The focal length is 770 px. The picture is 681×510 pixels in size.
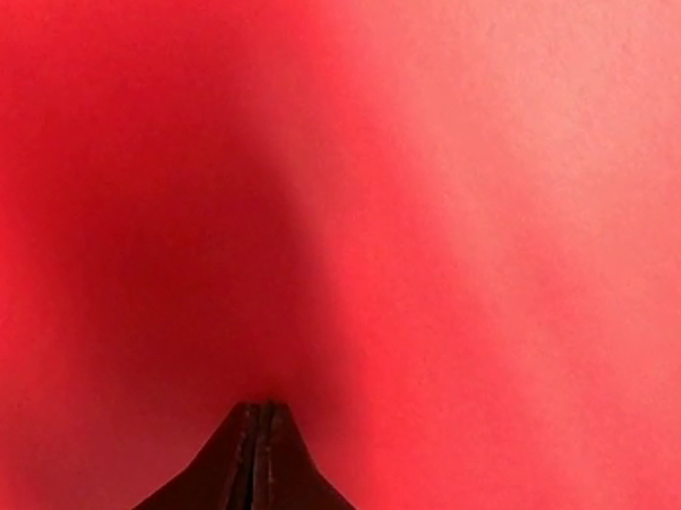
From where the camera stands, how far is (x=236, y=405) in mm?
139

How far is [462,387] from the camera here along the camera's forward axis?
137 millimetres

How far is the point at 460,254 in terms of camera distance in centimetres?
13.0

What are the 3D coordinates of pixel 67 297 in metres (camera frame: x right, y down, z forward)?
(-0.048, 0.007, 0.132)

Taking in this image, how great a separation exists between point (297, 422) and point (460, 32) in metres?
0.072

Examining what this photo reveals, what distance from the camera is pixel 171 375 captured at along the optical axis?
0.137m

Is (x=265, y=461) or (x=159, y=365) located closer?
(x=265, y=461)

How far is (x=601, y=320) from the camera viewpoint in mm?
134

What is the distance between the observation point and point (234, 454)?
0.111 metres

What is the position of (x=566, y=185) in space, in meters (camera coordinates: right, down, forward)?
(0.036, -0.011, 0.127)

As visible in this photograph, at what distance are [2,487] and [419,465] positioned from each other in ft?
0.267

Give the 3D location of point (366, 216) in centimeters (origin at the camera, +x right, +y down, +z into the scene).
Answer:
(0.4, -0.6, 12.8)

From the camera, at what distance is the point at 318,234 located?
0.129 metres

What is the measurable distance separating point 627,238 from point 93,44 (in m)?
0.090

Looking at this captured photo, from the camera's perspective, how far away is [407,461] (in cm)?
14.3

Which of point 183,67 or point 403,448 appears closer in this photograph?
point 183,67

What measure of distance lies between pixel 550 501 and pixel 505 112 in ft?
0.242

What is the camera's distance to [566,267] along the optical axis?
0.131m

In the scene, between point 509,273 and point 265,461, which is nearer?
point 265,461

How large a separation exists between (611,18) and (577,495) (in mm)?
84

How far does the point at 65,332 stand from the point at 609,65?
99 millimetres
